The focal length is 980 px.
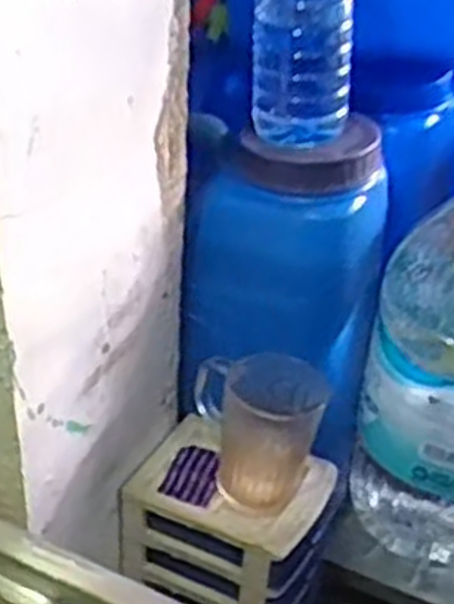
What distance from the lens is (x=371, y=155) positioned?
910 millimetres

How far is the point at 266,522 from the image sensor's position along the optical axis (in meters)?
0.882

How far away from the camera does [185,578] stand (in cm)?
93.4

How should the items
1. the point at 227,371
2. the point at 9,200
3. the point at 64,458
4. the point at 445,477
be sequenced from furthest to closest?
the point at 445,477, the point at 227,371, the point at 64,458, the point at 9,200

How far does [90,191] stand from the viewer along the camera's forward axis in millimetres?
724

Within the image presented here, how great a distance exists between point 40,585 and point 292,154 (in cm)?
44.2

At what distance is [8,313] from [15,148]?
112 millimetres

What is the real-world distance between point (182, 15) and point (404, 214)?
0.392 meters

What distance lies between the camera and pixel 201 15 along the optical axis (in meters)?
1.125

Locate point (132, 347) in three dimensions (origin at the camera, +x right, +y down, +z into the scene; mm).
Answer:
(-82, 40, 852)

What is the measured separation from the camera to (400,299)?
94.1 cm

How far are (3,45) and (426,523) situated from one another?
2.303 feet

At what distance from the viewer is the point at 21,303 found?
669 mm

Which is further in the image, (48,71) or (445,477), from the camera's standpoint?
(445,477)

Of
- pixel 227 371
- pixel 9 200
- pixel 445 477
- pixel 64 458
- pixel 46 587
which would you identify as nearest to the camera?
pixel 9 200

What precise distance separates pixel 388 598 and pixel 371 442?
170mm

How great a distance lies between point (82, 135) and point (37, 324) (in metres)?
0.136

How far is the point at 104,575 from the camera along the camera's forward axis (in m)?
0.693

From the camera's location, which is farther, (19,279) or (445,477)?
(445,477)

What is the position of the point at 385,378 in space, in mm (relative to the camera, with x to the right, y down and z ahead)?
(156, 78, 998)

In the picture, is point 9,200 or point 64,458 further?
point 64,458

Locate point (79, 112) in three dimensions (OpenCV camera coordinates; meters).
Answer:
(-0.101, -0.128, 0.681)

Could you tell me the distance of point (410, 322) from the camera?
0.930 meters
